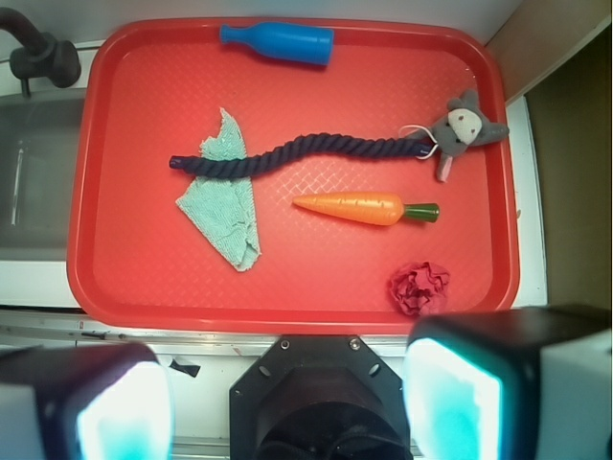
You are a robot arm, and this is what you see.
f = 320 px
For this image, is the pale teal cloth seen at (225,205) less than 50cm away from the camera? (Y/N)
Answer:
Y
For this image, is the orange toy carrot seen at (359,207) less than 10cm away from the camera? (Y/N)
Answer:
N
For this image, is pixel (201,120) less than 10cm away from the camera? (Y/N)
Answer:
N
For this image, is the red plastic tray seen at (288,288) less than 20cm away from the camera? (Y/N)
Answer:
N
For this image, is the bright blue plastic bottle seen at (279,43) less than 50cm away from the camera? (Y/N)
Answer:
Y
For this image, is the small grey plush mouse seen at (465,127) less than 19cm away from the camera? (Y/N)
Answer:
N
